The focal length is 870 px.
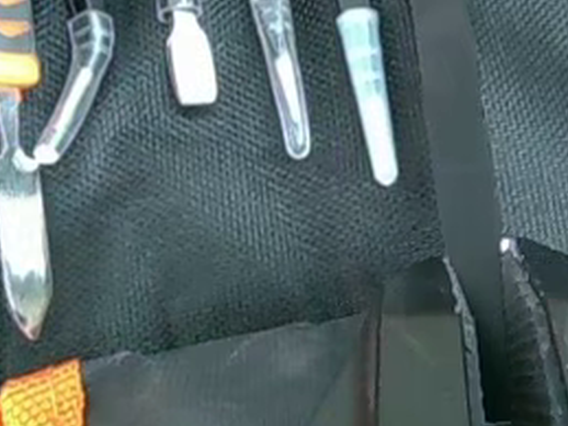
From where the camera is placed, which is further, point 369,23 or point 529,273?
point 369,23

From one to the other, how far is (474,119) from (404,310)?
0.038 m

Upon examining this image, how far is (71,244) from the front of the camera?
131mm

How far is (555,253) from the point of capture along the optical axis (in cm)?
8.7

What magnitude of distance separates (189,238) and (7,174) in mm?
27

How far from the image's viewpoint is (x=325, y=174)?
131 mm

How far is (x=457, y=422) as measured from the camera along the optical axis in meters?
0.064

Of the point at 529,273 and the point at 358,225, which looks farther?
the point at 358,225

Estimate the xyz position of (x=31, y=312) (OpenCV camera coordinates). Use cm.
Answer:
(-3.5, 1.4, 12.7)

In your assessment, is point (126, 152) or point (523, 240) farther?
point (126, 152)

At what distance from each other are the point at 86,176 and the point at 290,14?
39mm

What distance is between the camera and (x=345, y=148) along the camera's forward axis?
13.1cm

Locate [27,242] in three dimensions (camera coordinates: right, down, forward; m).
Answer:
(-0.035, 0.004, 0.128)

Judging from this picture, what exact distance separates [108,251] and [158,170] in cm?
1.4

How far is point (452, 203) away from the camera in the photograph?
105 mm

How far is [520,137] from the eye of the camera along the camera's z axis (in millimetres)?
128

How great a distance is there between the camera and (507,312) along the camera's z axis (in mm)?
90

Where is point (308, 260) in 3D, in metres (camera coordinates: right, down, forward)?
(0.004, 0.007, 0.130)

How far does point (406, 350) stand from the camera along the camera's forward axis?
0.073m

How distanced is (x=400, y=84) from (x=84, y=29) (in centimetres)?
4.8
